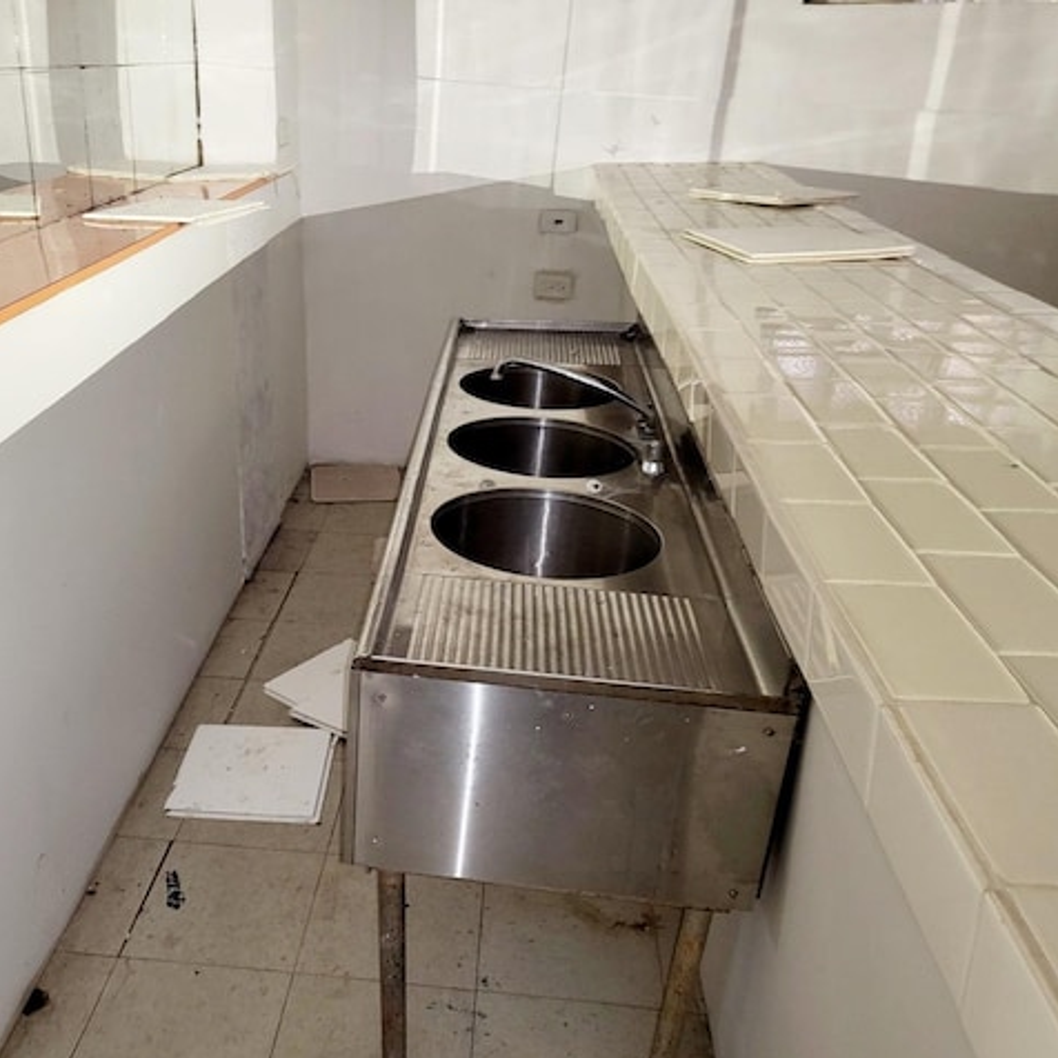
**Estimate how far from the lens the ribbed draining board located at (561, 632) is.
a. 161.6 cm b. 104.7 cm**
a.

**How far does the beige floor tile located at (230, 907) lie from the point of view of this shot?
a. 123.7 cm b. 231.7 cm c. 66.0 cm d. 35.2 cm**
b.

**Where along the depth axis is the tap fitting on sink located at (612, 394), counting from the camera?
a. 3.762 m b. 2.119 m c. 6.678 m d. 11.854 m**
b.

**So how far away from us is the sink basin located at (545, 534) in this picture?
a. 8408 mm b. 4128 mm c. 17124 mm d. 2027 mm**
d.

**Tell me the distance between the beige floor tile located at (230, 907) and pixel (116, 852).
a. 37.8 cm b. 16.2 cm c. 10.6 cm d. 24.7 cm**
d.

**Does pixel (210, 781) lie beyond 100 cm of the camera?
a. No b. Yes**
b.

